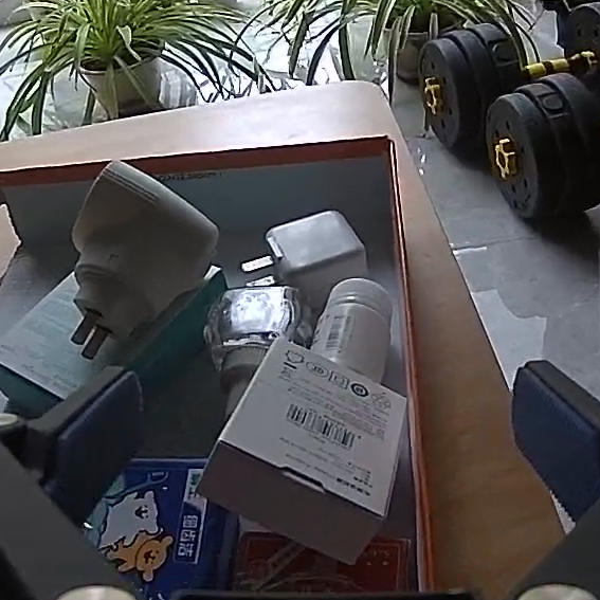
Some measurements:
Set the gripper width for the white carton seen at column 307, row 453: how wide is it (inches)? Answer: 2.2 in
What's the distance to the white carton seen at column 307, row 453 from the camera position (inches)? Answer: 9.3 in
